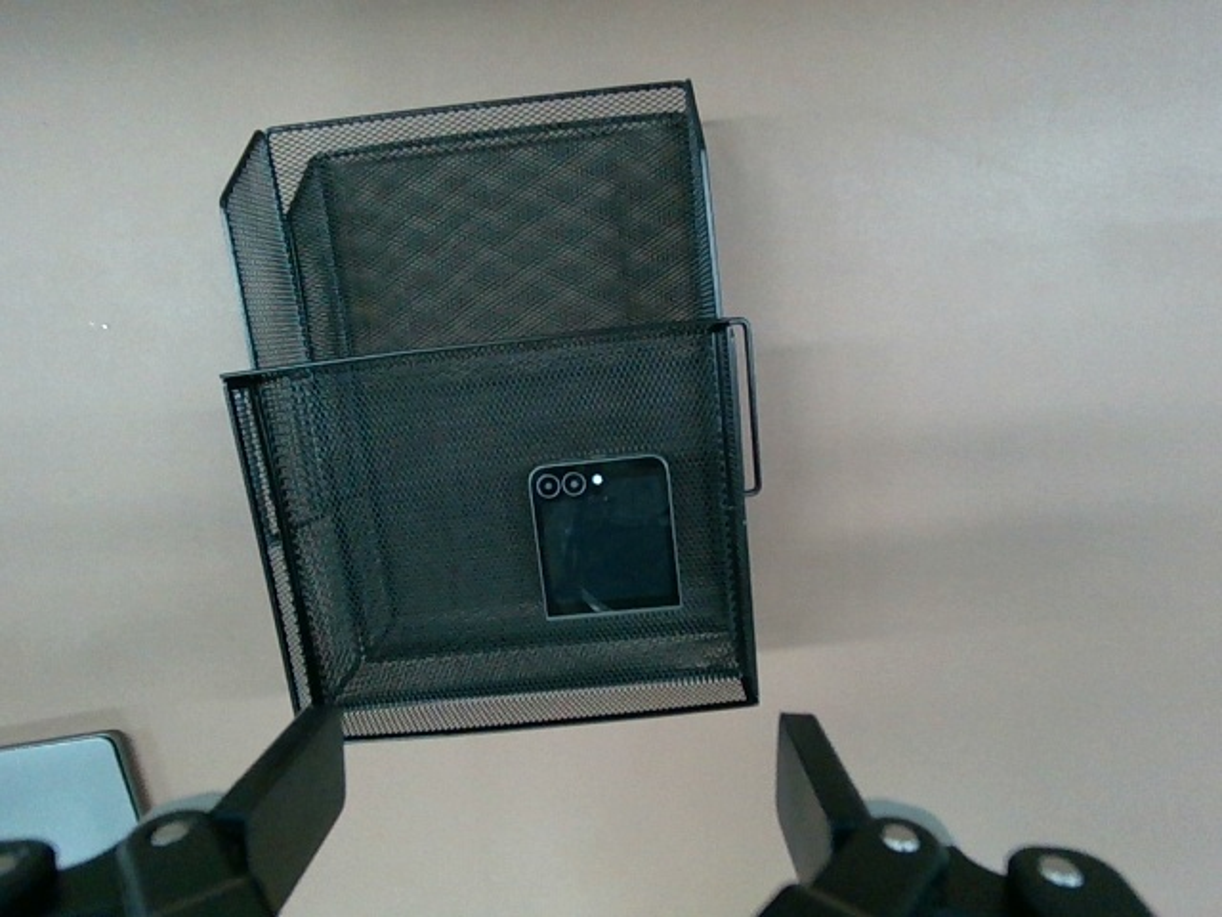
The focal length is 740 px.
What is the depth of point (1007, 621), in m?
0.534
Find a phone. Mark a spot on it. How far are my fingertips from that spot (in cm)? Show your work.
Where the fingertips would meet: pixel (567, 730), depth ≈ 16.4 cm
Phone: pixel (604, 514), depth ≈ 38.0 cm
Forward = object depth − fingertip depth = 38.0 − 16.4 = 21.6 cm
Right of the fingertips ≈ 0.5 cm
Down from the fingertips ≈ -3.2 cm
Total distance = √(forward² + right² + down²) = √(21.6² + 0.5² + (-3.2)²) = 21.8 cm
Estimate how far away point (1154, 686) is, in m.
0.541
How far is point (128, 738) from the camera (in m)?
0.562
